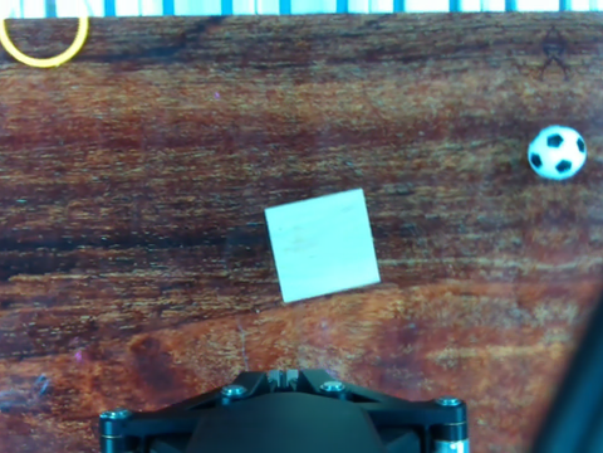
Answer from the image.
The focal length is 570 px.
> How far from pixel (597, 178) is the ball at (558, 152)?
About 5.9cm.
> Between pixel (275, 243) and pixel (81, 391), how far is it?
About 18.4cm.
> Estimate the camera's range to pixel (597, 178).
About 41.9cm.
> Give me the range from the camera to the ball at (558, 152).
About 38.2cm.
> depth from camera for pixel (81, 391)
About 39.8cm.
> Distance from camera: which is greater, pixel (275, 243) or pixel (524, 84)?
Pixel (524, 84).
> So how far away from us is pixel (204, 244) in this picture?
About 40.1cm.
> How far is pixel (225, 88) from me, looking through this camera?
About 39.9cm.
